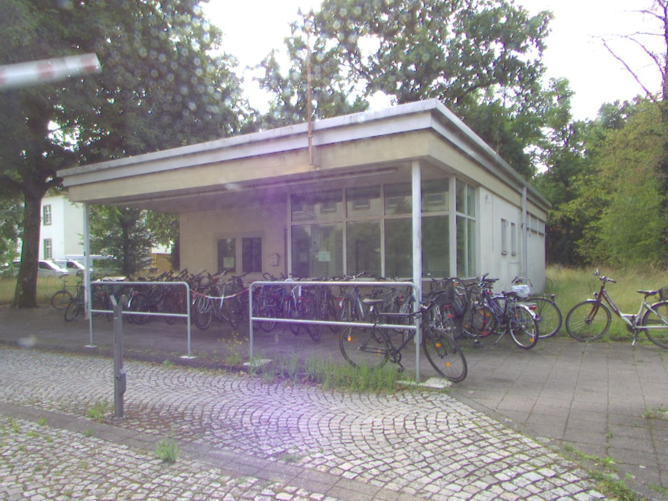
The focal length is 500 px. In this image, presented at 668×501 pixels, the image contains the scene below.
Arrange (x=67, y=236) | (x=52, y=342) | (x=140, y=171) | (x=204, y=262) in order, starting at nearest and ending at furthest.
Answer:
1. (x=52, y=342)
2. (x=140, y=171)
3. (x=204, y=262)
4. (x=67, y=236)

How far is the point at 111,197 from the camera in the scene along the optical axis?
11.9m

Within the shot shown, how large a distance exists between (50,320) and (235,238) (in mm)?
5615

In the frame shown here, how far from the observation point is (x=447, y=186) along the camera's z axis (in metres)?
11.7

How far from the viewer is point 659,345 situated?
7.89m

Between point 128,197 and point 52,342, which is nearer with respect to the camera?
point 52,342

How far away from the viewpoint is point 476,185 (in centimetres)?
1175

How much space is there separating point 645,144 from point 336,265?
59.5 ft

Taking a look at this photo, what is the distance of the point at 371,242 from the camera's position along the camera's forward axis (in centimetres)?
1525

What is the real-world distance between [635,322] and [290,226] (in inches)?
272

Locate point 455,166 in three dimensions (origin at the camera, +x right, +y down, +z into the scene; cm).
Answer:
(221, -148, 964)

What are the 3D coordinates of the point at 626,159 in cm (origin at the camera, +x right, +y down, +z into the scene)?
(1261, -375, 2348)

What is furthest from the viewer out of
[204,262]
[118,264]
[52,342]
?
[118,264]

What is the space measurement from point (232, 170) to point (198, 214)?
20.1 ft

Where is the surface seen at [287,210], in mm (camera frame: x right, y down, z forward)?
(-1371, -1094, 14253)

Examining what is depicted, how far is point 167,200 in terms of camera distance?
1179 cm

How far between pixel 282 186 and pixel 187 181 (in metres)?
2.18

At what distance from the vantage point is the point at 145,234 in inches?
1677

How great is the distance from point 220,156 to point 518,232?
34.7 ft

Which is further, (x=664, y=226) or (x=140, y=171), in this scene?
(x=664, y=226)

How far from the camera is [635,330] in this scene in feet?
27.0

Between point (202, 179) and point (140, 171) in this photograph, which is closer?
point (202, 179)

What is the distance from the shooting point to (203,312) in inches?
418
